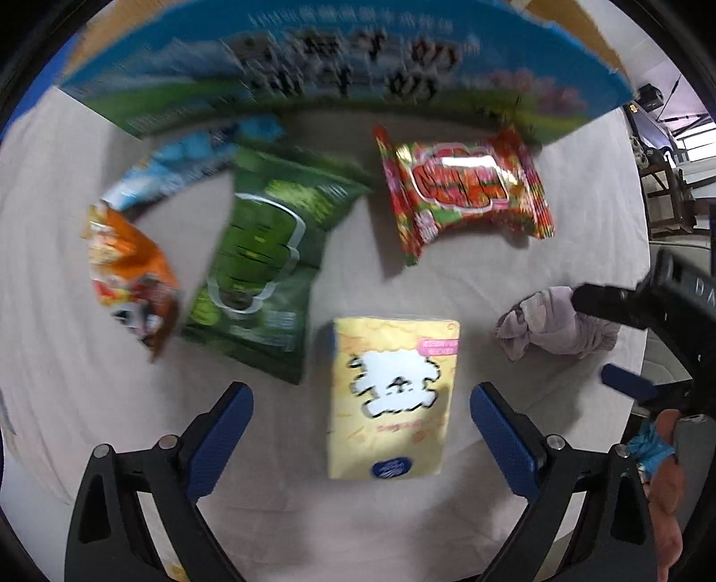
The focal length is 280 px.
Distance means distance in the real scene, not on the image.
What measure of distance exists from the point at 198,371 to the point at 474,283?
0.734 ft

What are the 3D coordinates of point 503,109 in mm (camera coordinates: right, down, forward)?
(108, -145, 147)

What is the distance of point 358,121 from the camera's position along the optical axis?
175mm

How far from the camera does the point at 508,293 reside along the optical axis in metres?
0.199

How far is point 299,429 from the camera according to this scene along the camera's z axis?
19.4 cm

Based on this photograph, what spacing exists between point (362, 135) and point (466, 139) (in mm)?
85

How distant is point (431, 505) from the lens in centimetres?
20.8

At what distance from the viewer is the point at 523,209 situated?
16.7 cm

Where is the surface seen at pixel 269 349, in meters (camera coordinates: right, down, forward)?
(-0.057, 0.029, 0.166)

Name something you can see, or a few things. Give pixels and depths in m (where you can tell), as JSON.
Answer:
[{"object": "yellow pack", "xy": [394, 399]}, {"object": "blue wrapper", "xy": [188, 168], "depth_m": 0.160}, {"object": "orange packet", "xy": [130, 278]}, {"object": "cloth", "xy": [555, 329]}, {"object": "box", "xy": [349, 72]}, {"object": "green packet", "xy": [264, 264], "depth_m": 0.159}]

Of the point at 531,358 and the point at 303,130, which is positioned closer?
the point at 303,130

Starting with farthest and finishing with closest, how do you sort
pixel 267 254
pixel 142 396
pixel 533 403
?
pixel 533 403, pixel 142 396, pixel 267 254

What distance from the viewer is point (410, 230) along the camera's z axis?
167 mm

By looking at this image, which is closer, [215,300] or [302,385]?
[215,300]

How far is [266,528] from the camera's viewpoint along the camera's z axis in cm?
19.8

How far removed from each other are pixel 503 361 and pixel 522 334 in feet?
0.093

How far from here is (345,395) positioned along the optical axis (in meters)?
0.154

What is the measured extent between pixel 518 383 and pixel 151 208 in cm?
34.9
